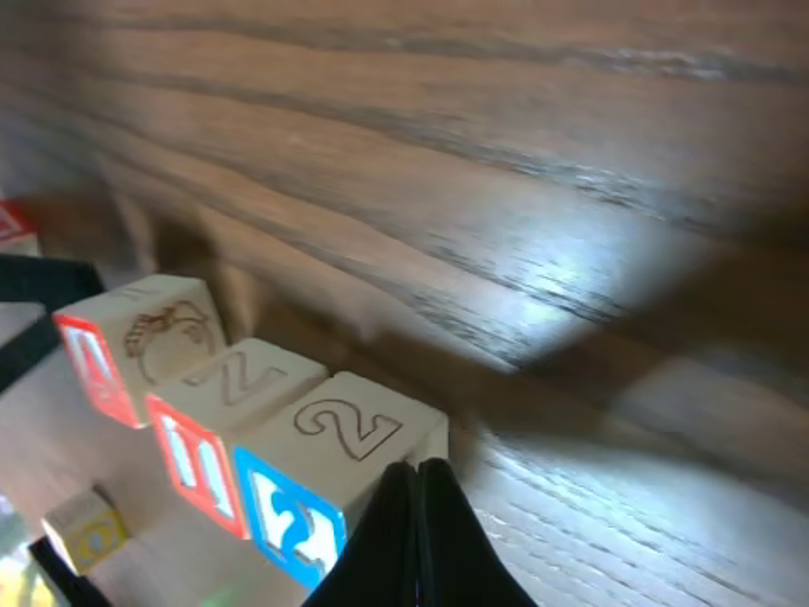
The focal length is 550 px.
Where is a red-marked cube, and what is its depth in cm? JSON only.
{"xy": [142, 331], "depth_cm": 13.3}
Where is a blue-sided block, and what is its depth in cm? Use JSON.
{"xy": [297, 523], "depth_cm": 9.5}
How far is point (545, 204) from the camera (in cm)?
7.7
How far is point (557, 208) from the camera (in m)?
0.076
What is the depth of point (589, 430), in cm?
8.7
